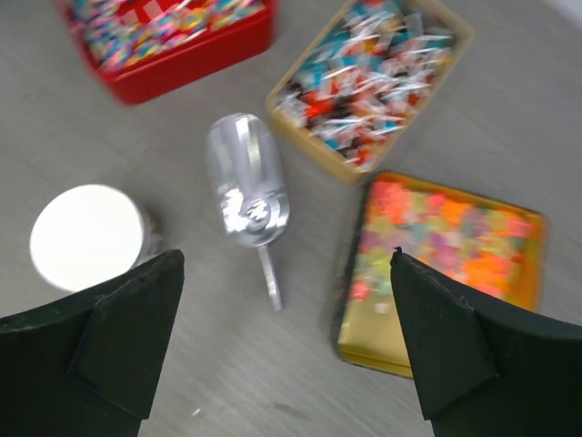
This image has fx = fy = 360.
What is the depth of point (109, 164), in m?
0.347
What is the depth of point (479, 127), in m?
0.387
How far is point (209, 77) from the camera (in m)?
0.369
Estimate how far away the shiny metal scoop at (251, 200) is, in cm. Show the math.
Physical size ~ 18.2 cm
Endpoints: (232, 115), (277, 310)
Size in the image = sqrt((277 - 232)**2 + (310 - 115)**2) = 200 px
Depth = focal length * physical size / size in the image = 360 * 18.2 / 200 = 32.8 cm
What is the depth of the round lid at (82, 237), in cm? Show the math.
Physical size ~ 8.6 cm
Endpoints: (32, 257), (141, 214)
Size in the image = sqrt((141 - 32)**2 + (257 - 214)**2) = 117 px
Depth = focal length * physical size / size in the image = 360 * 8.6 / 117 = 26.5 cm
